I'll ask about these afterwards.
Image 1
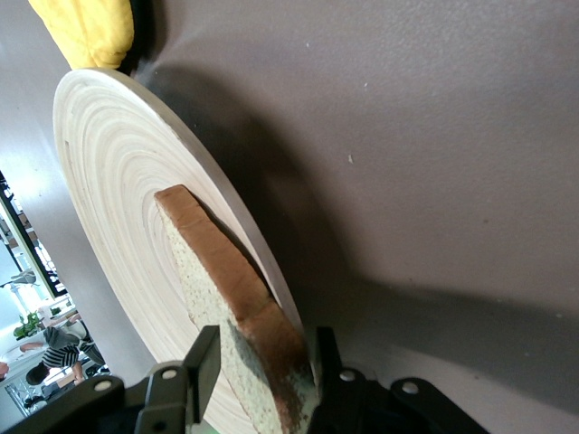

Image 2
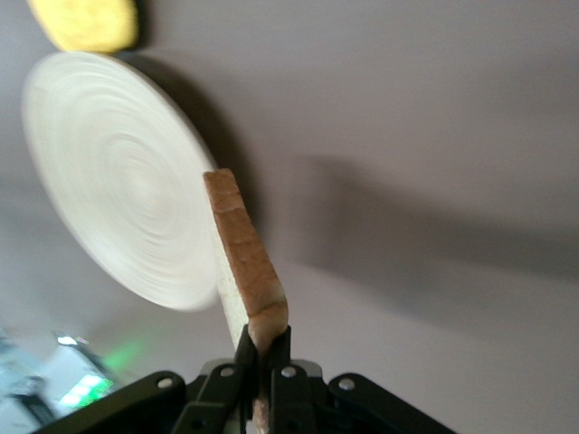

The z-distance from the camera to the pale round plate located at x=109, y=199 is 42 centimetres.
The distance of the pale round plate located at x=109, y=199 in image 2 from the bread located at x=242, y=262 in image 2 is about 34 centimetres.
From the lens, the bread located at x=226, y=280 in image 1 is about 14 centimetres away.
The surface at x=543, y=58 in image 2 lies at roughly 19 centimetres from the camera.
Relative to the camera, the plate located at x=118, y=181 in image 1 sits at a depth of 26 centimetres.
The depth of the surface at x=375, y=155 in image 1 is 13 centimetres.
